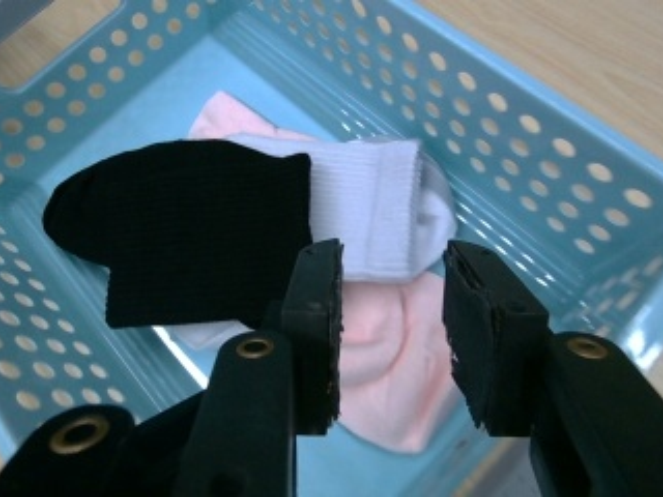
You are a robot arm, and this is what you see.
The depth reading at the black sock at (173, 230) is 0.214 metres.
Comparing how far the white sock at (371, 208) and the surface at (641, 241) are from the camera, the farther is the white sock at (371, 208).
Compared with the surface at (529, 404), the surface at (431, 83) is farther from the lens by 0.118 metres.
